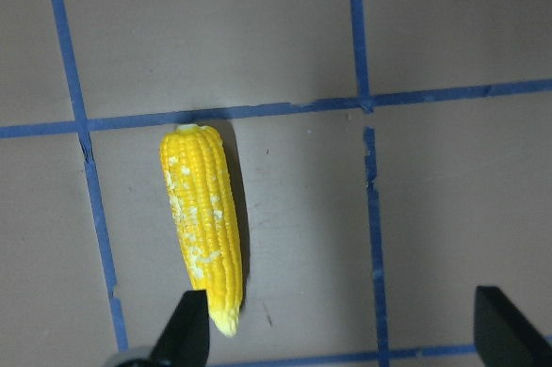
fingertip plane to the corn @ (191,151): 0.165 m.
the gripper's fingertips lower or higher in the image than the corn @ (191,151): Lower.
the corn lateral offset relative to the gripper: Left by 0.096 m.
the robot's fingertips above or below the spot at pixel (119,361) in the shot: Above.
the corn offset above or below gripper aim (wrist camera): Up by 0.033 m.
